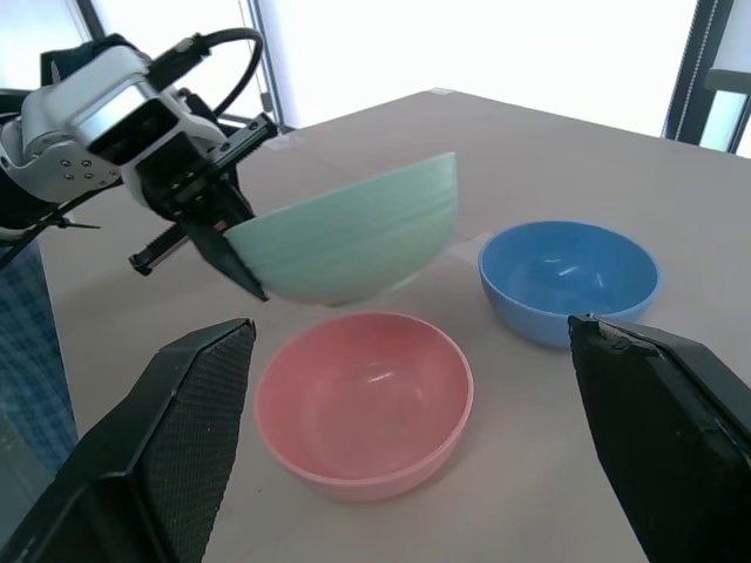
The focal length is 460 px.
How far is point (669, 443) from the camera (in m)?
0.07
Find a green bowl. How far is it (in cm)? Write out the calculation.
Pixel: (351, 241)
Edges: (255, 276), (457, 208)
Span in the image = √((457 − 255)² + (276 − 208)²) = 213 px
Real span ≈ 11.5 cm
Distance = focal length × real span ÷ span in the image = 460 × 11.5 ÷ 213 = 24.8 cm
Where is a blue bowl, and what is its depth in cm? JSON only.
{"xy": [569, 282], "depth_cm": 39.7}
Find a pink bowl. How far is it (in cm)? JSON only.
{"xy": [365, 406], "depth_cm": 31.3}
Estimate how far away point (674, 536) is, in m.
0.07
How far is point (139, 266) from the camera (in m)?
0.30
